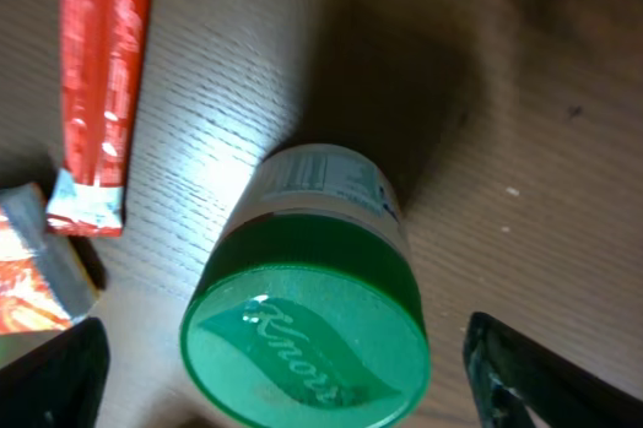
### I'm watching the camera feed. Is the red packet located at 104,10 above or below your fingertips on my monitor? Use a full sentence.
In the 2D image, the red packet located at 104,10 is above the fingertips.

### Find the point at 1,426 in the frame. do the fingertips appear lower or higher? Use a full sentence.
The fingertips are higher in the frame.

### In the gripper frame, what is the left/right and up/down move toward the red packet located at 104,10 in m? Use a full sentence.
The planar move that aligns the end effector with the red packet located at 104,10 is 0.063 meters to the left and 0.076 meters up.

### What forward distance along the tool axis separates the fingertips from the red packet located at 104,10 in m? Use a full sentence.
Measured along the approach axis, the fingertips are short of the red packet located at 104,10 by 0.085 meters.

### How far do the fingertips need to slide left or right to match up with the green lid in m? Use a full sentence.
Lining my fingers up with the green lid takes a sideways move of 0.006 meters to the right.

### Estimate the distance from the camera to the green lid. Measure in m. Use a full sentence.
Along the camera's viewing axis, the green lid is 0.099 meters out.

